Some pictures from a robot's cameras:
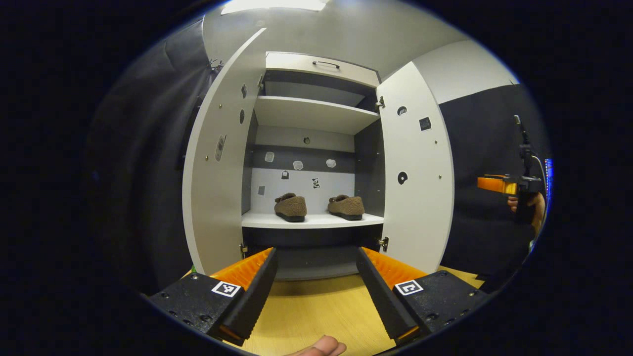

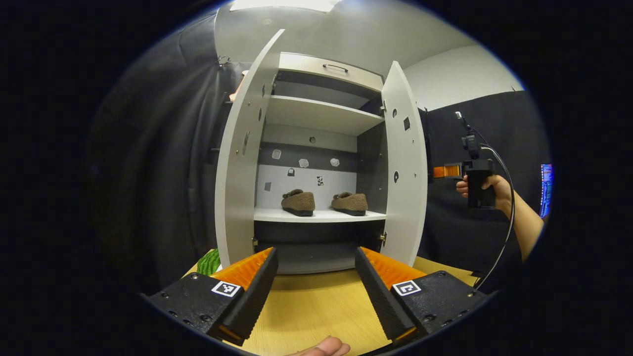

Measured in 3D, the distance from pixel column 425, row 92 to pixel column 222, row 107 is 1684 mm.
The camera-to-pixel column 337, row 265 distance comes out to 462 mm.
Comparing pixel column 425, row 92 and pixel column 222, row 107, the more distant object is pixel column 425, row 92.
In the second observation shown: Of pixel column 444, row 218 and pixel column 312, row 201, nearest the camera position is pixel column 312, row 201.
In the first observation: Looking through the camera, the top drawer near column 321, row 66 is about 467 mm away.
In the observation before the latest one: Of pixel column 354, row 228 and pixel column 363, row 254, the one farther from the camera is pixel column 354, row 228.
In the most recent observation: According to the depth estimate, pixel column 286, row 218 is 442 mm from the camera.
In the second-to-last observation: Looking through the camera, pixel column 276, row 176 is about 673 mm away.
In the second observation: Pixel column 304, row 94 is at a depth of 654 mm.
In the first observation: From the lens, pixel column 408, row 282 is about 63 mm away.
